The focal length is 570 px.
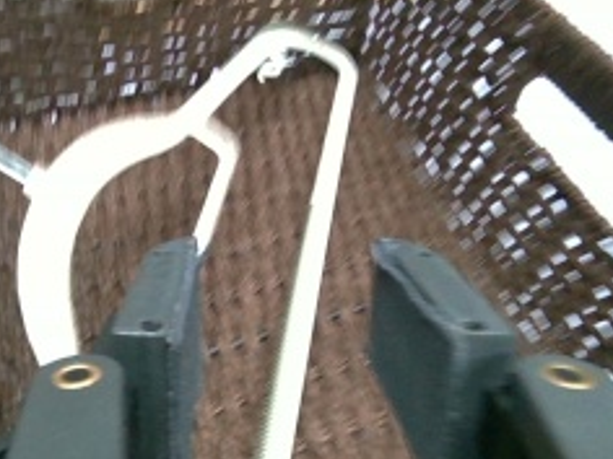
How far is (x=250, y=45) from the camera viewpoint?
35.2cm

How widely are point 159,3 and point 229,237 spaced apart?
0.14m

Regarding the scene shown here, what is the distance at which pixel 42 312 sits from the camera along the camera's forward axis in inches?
9.82

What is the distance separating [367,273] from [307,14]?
0.558 feet

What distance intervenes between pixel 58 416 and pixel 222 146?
0.28 meters

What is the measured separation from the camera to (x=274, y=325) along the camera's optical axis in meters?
0.27

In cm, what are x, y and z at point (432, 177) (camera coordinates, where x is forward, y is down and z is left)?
(33.2, -2.9, -6.9)

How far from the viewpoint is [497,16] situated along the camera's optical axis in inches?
10.43

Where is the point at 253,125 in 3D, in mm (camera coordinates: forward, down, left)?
(342, -63, 33)

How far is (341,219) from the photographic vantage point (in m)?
0.31

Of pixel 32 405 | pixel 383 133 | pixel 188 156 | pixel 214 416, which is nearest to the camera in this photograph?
pixel 32 405

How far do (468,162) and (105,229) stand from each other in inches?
7.52

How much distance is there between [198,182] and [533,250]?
0.563 feet

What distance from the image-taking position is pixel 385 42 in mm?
354

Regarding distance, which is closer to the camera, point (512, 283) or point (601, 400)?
point (601, 400)

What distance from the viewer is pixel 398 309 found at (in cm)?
9.2

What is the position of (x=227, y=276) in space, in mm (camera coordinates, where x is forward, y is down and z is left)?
(279, 23, 40)

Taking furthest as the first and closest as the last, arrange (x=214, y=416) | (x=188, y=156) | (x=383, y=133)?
1. (x=383, y=133)
2. (x=188, y=156)
3. (x=214, y=416)

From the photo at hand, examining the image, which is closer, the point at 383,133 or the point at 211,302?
the point at 211,302

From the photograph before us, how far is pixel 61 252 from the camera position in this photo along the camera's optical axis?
0.27 metres

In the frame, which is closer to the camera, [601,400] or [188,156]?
[601,400]

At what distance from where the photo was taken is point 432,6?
1.006ft

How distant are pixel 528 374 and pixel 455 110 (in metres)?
0.25
